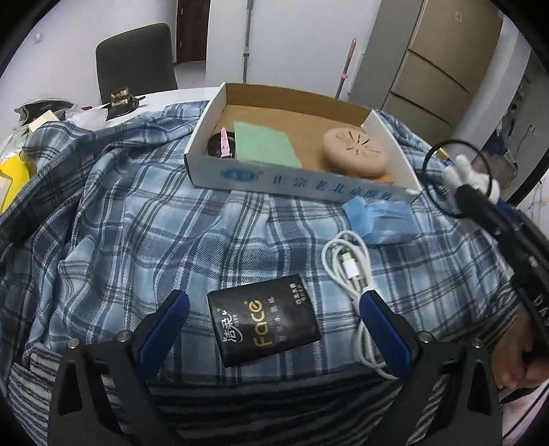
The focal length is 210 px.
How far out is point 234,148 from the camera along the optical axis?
20.0cm

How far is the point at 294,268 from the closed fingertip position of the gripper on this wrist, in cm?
3.1

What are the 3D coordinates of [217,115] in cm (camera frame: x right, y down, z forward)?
(-7.4, -15.2, 23.8)

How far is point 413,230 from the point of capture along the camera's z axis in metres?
0.178

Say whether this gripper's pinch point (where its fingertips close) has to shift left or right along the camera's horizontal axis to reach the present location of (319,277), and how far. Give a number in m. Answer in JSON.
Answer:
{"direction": "right", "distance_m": 0.035}

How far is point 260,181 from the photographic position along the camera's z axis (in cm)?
18.1

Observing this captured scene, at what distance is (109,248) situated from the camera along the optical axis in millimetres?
140

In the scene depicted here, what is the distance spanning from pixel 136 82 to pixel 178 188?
0.933 meters

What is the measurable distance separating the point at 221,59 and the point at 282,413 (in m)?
1.463

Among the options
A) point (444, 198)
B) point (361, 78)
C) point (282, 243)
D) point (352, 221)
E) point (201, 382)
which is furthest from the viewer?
point (361, 78)

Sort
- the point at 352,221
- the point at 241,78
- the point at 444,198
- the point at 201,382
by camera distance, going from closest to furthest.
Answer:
1. the point at 201,382
2. the point at 352,221
3. the point at 444,198
4. the point at 241,78

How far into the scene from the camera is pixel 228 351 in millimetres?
104

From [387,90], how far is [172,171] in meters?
1.037

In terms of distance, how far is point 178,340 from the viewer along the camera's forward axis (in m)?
0.113

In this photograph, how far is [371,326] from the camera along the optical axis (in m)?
0.091

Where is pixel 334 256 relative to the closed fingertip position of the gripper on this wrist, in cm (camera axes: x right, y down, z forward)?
(4.9, -1.5, 3.7)

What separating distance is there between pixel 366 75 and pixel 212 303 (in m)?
1.349

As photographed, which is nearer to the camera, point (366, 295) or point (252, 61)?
point (366, 295)

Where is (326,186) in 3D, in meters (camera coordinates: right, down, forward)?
(0.047, -0.041, 0.184)

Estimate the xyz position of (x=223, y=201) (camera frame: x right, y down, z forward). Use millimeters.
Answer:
(-46, -27, 186)

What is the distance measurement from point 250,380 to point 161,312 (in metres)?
0.077

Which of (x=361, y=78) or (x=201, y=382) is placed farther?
(x=361, y=78)

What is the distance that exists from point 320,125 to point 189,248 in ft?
0.845

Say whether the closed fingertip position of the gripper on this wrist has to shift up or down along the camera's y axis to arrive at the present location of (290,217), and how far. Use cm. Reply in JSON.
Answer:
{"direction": "up", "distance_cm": 4.8}

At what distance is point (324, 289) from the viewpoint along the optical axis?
0.509ft

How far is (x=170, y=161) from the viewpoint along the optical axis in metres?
0.203
